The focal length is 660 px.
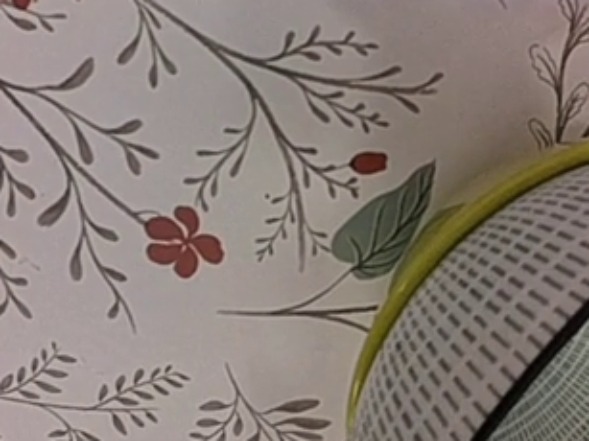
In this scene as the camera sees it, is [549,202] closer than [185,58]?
Yes

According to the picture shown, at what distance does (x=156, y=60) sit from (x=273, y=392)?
3.57 inches

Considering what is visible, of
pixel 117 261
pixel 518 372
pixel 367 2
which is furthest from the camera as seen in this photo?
pixel 117 261

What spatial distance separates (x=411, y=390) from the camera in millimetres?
83

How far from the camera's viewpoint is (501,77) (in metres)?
0.145

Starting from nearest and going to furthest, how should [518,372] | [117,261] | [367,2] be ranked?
[518,372]
[367,2]
[117,261]

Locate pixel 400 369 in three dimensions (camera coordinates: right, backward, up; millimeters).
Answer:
(14, -88, -21)

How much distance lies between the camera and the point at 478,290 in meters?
0.084

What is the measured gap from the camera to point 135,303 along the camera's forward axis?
16.5cm

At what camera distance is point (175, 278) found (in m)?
0.162

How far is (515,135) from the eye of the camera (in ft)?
0.489

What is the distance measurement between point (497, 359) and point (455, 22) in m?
0.093

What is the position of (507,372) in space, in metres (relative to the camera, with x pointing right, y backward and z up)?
(0.024, -0.070, -0.018)

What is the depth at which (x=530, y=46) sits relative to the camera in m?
0.142

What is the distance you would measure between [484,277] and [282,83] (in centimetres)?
7.8

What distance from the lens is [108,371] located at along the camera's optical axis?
0.563ft

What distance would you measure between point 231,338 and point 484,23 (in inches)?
3.93

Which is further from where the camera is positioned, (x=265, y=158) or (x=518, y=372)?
(x=265, y=158)

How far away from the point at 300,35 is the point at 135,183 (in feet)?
0.172

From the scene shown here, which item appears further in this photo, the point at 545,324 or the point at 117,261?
the point at 117,261

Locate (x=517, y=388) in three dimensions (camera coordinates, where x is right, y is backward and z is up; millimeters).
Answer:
(24, -68, -19)

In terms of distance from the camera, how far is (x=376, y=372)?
0.312ft
